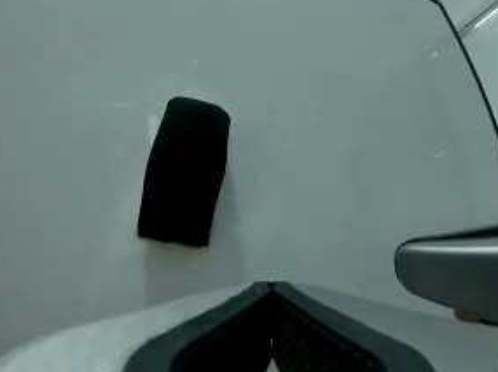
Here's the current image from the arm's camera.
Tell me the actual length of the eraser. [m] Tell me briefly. I'd guess 0.113 m.
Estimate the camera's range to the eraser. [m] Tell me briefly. The eraser sits about 0.193 m away.
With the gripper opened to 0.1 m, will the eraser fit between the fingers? yep
